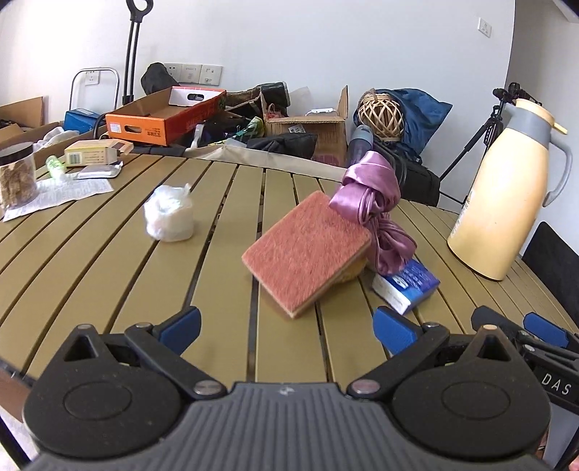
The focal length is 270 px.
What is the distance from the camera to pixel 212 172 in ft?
1.687

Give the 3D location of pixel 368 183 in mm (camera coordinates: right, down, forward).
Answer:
(65, -47, 211)

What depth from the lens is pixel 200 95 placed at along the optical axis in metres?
0.794

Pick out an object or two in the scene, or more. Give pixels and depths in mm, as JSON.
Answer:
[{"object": "small carton", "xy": [96, 154], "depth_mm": 431}, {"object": "blue tissue pack", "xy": [407, 286], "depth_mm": 269}, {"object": "crumpled white plastic wad", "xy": [169, 215], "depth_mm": 267}, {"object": "purple satin scrunchie", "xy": [373, 214], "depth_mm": 222}, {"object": "red-topped sponge", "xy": [308, 252], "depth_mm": 229}, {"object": "tall cream thermos jug", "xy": [505, 196], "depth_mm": 322}]

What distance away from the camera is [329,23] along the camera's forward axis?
833mm

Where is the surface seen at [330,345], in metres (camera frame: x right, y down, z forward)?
(0.036, 0.088, 0.217)

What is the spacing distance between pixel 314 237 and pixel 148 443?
0.685 ft

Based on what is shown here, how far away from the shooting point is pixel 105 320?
182 millimetres

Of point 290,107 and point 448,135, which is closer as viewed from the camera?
point 290,107

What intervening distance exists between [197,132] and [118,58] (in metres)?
0.729

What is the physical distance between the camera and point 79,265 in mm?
222

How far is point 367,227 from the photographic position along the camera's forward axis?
0.770ft

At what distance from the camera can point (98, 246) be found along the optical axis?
0.839 feet

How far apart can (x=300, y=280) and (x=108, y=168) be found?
17.77 inches

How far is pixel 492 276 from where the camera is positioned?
367 millimetres

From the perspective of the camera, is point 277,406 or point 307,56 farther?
point 307,56

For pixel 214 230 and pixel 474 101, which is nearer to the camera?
pixel 214 230

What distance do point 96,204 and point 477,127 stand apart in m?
1.542
